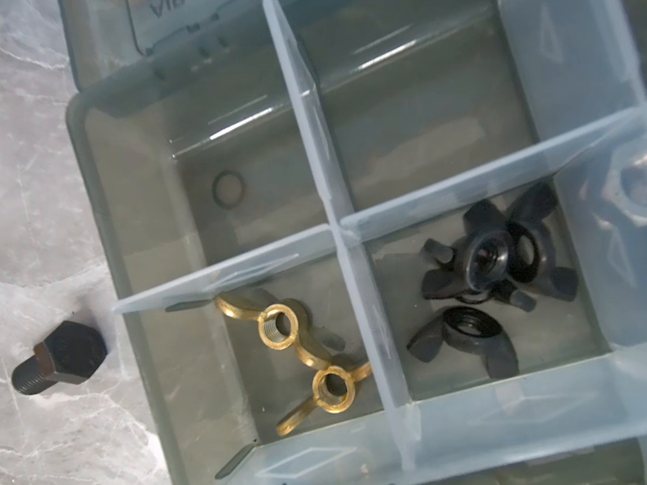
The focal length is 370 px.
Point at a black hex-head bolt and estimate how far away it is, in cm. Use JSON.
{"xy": [70, 353], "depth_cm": 16.2}
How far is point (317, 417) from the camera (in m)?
0.154
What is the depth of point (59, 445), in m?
0.187
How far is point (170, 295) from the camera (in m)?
0.112
